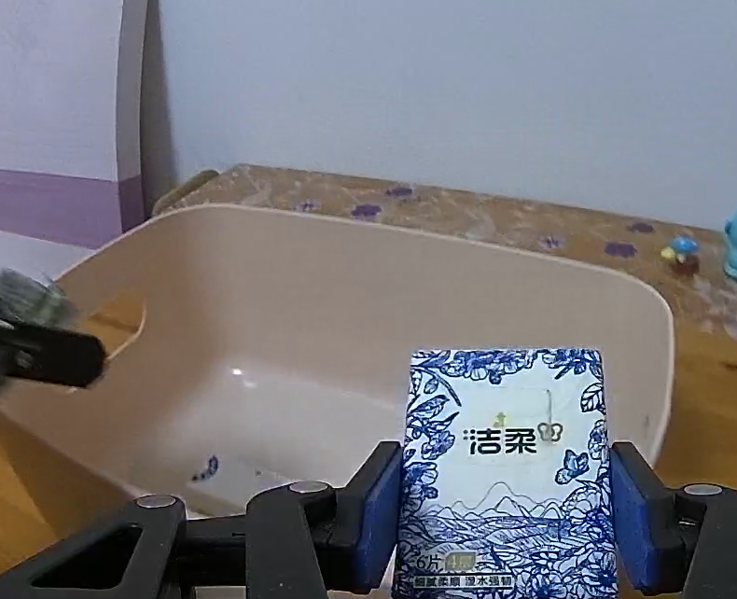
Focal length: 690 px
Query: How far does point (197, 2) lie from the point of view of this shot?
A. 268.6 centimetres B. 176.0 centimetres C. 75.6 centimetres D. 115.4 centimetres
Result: C
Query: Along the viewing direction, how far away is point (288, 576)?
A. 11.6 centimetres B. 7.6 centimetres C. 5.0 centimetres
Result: B
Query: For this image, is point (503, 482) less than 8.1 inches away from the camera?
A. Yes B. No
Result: A
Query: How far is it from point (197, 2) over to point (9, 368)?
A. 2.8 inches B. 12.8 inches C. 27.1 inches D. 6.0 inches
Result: C
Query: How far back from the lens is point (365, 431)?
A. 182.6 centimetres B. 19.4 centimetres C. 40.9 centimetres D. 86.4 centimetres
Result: C
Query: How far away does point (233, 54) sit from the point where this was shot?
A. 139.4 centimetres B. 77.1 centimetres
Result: B
